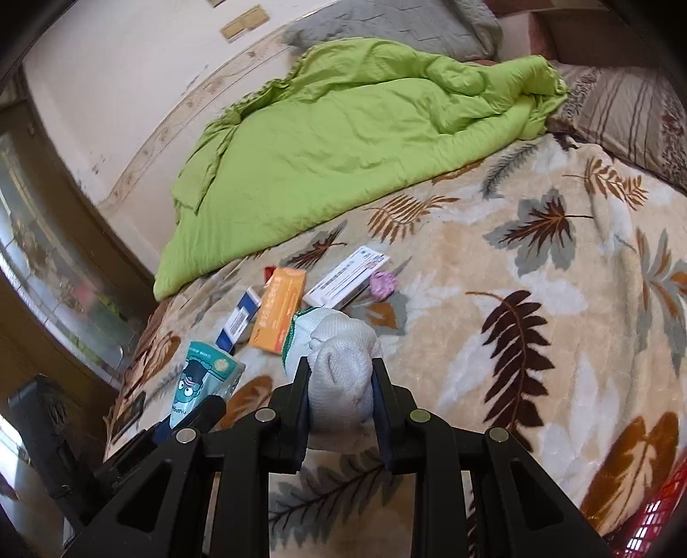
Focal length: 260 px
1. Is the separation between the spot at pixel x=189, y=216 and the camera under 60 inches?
Yes
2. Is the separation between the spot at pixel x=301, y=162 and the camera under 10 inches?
No
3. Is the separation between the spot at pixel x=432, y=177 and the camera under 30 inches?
Yes
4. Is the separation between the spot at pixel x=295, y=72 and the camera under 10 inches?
No
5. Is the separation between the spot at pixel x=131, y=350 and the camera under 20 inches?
No
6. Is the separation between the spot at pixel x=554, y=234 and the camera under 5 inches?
No
